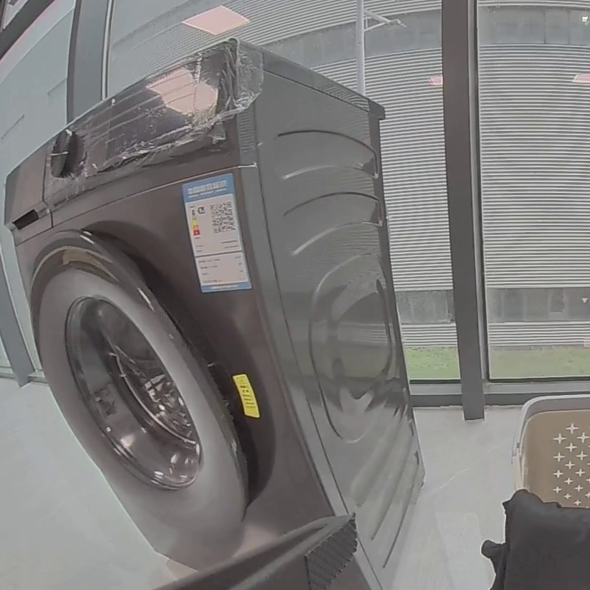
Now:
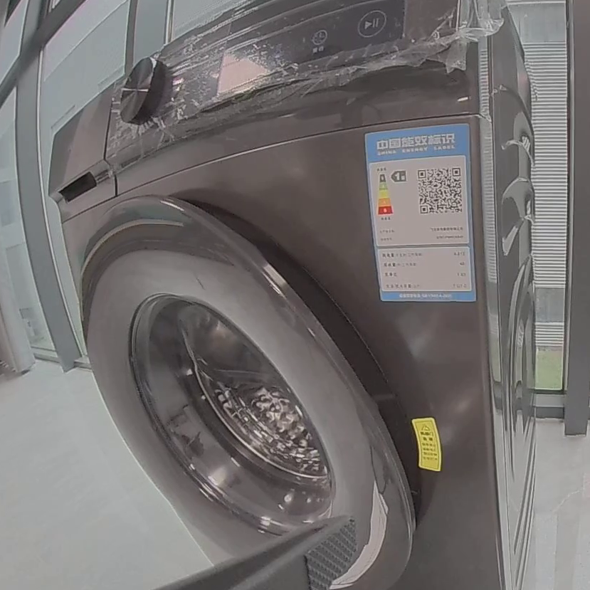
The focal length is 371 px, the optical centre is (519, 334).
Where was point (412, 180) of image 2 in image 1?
[208, 212]
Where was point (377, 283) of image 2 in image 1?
[199, 280]
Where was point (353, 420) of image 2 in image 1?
[187, 374]
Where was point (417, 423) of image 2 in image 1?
[236, 378]
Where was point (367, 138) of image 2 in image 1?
[183, 187]
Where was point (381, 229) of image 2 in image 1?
[196, 245]
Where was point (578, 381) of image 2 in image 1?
[470, 369]
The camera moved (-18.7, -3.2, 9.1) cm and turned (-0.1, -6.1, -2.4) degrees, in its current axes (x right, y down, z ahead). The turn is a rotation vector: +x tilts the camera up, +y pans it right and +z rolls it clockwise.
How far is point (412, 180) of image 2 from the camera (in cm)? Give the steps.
In image 1: (208, 212)
Lens distortion: too large to triangulate
Estimated depth ≈ 20.7 cm
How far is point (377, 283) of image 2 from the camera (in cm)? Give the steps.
In image 1: (199, 280)
Lens distortion: too large to triangulate
Estimated depth ≈ 23.5 cm
